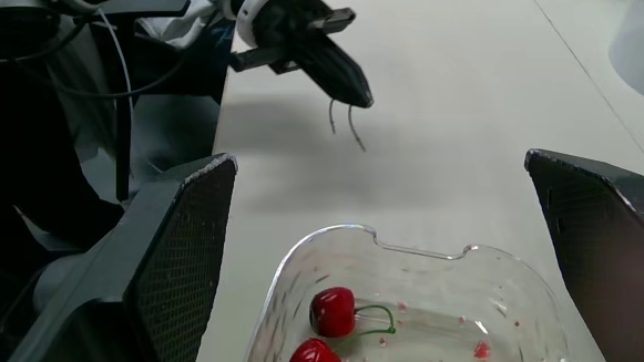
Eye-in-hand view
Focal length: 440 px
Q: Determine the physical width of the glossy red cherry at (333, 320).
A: I'd say 2.8 cm.
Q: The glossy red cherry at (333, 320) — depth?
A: The glossy red cherry at (333, 320) sits about 26.8 cm away.
